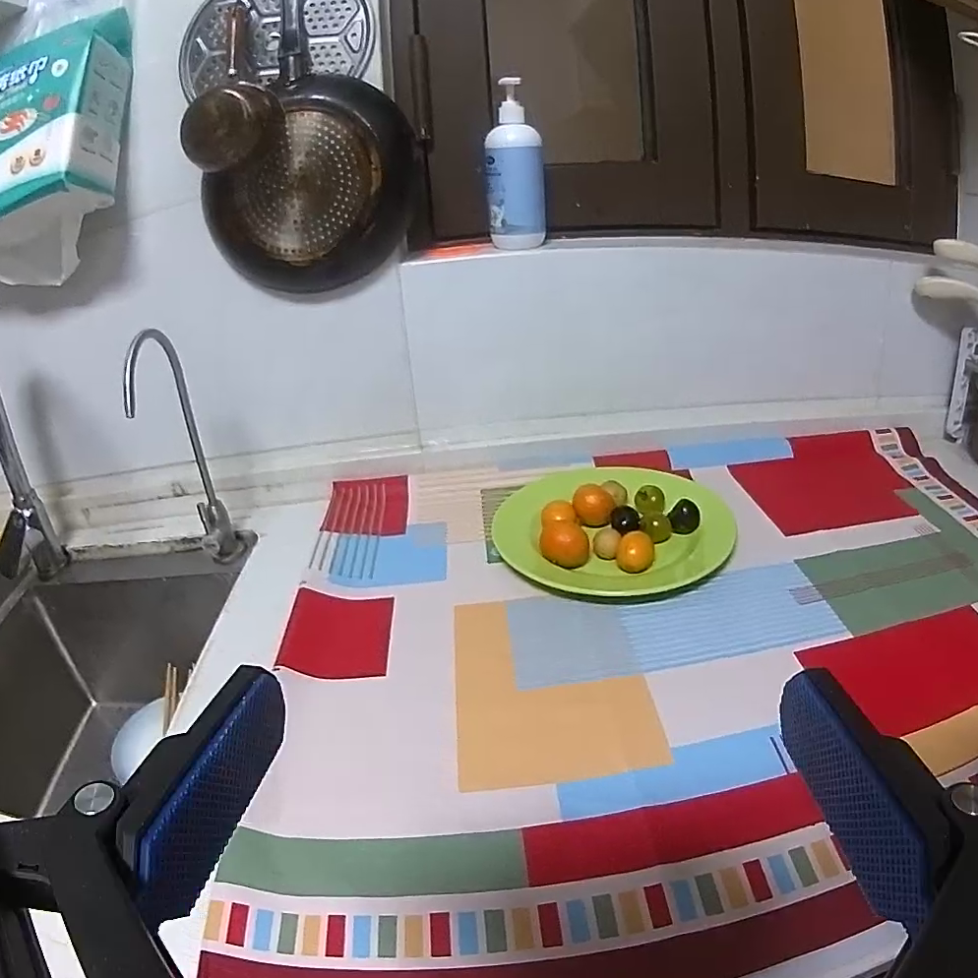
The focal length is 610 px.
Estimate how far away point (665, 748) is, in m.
0.336
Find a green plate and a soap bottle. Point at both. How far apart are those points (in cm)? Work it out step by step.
Green plate: pixel (689, 558), depth ≈ 49.4 cm
Soap bottle: pixel (515, 149), depth ≈ 52.9 cm
Offset across the image ≈ 42.4 cm
Depth offset = 52.9 - 49.4 = 3.5 cm
Distance = sqrt(offset across the image^2 + depth offset^2) = sqrt(42.4^2 + 3.5^2) = 42.5 cm
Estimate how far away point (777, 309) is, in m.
0.630
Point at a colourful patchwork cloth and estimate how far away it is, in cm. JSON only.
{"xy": [525, 802], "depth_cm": 30.9}
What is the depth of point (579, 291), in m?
0.603
